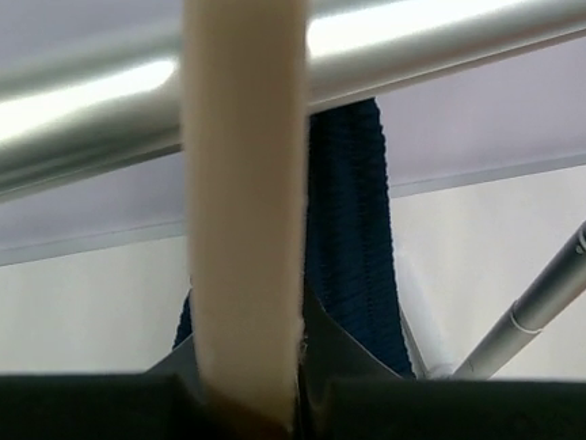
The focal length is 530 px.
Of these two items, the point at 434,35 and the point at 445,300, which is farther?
the point at 445,300

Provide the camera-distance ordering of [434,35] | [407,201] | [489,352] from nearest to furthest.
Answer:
[434,35] < [489,352] < [407,201]

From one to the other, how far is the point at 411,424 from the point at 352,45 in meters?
0.07

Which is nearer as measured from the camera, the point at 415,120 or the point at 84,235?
the point at 415,120

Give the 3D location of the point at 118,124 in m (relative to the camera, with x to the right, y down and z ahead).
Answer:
(-0.027, -0.015, 0.081)

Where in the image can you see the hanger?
(248,155)

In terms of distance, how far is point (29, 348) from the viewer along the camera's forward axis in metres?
0.58

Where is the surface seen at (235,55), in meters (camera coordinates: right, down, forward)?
(-0.005, -0.016, 0.050)

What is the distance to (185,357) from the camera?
0.275ft

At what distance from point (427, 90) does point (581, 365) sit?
33.4cm

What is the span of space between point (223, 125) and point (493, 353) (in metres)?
0.37

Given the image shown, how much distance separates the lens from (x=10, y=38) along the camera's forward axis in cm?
40.4

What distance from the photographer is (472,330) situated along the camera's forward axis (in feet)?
1.92

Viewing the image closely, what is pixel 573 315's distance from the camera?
1.943 feet

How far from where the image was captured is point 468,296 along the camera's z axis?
605 mm

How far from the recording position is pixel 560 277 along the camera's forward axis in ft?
0.88

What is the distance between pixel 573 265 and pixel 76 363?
50.5 centimetres

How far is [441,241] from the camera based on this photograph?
0.64 m

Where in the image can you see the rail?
[499,12]
